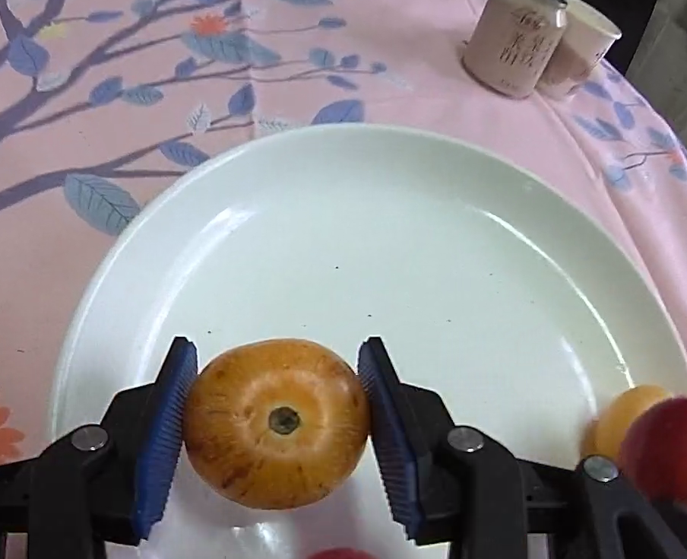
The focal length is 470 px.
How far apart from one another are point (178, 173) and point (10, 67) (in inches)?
5.70

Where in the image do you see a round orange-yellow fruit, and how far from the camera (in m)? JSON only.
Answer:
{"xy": [274, 423], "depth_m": 0.099}

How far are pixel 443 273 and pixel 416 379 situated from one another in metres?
0.052

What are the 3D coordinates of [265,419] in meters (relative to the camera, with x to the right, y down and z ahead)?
(-0.016, 0.031, 0.099)

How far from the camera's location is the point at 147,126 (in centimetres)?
21.1

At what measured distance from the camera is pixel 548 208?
216 mm

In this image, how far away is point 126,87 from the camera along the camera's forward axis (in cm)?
22.3

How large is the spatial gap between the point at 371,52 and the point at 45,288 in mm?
269

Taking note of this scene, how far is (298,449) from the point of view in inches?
3.95

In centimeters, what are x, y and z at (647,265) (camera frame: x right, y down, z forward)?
(20.8, -0.4, 27.0)

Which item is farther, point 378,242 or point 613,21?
point 613,21

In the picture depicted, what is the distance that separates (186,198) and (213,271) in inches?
1.06

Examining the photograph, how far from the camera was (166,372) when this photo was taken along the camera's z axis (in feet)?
0.323

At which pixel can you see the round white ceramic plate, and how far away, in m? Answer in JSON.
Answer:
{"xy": [359, 207], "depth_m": 0.197}

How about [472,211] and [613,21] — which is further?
[613,21]

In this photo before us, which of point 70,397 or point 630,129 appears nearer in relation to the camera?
point 70,397

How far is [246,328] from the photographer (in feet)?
0.520

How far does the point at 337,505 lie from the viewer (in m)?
0.138

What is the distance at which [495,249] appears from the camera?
0.214 meters
